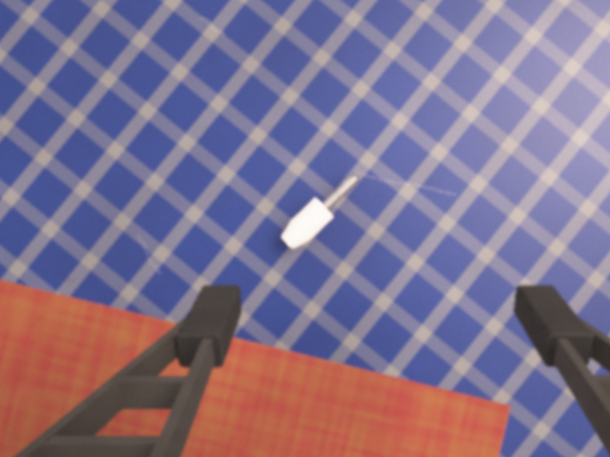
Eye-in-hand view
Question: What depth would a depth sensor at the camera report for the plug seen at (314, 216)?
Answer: 22.5cm

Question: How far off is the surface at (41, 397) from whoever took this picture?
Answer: 24.0cm

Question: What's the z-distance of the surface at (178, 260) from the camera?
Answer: 23.8cm

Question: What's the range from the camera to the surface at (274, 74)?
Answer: 23.7cm

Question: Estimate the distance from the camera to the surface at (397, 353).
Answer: 23.2cm

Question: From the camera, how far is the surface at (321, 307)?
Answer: 23.4cm

